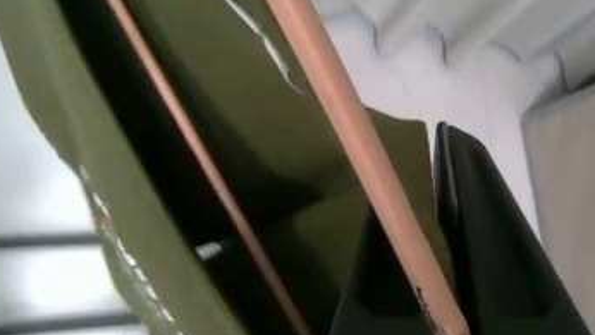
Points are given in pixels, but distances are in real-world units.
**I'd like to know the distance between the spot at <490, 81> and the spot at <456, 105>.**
0.15 m

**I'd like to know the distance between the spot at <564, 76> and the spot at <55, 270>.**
1.36 m

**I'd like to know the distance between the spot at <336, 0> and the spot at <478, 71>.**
0.46 m

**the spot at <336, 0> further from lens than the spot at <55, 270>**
yes

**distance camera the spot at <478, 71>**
1.47 m

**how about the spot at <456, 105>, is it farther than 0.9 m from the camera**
yes

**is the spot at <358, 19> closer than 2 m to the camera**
yes

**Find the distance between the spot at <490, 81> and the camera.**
1.47 m

